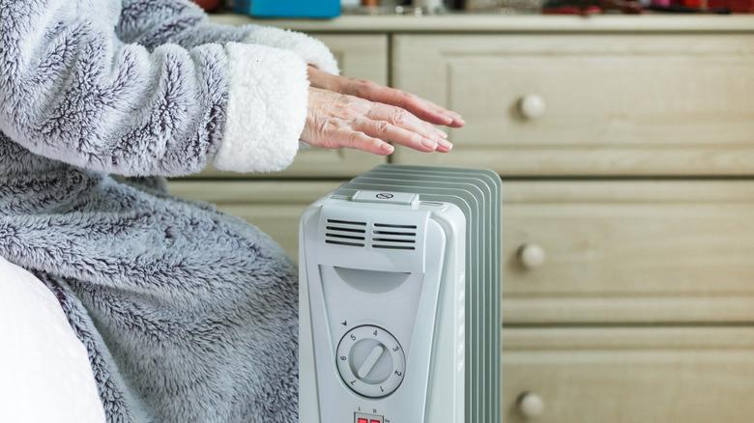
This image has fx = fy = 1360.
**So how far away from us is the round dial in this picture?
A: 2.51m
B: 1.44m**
B

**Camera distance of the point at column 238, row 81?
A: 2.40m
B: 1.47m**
B

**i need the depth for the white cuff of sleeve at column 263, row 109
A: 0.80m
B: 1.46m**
B

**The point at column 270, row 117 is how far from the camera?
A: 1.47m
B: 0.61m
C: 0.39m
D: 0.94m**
A

